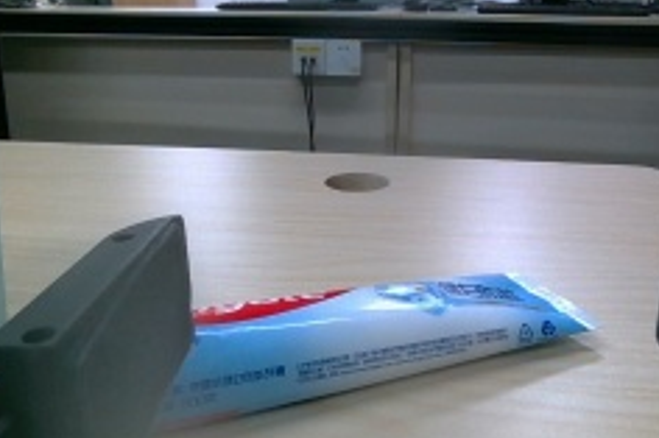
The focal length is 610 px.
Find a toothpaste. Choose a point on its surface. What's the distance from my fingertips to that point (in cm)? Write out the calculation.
Where the fingertips would meet: at (420, 243), depth ~ 11.2 cm
Toothpaste: at (289, 350), depth ~ 20.1 cm
Ahead = object depth - fingertip depth = 20.1 - 11.2 = 8.9 cm
Right of the fingertips ~ -3.7 cm
Down from the fingertips ~ 4.0 cm
Straight-line distance = sqrt(ahead**2 + right**2 + down**2) = sqrt(8.9**2 + (-3.7)**2 + 4.0**2) = 10.4 cm
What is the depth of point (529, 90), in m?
1.43
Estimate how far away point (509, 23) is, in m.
1.05
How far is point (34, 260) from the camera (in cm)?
32.3
